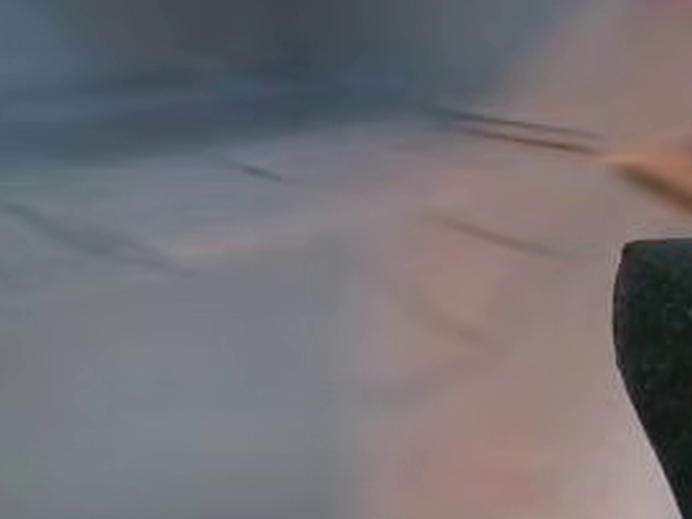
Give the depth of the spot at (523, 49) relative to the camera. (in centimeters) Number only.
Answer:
41.2
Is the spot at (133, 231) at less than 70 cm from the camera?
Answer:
yes
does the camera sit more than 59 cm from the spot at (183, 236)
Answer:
no
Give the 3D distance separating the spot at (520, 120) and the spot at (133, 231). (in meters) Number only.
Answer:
0.187
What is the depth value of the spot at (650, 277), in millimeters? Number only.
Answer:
100
